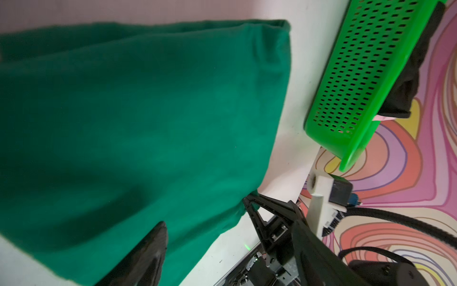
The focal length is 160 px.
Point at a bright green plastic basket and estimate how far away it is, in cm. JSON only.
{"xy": [383, 26], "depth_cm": 21.4}
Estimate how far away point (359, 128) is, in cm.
23.6
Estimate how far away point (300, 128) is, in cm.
32.6
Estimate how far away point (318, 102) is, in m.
0.292
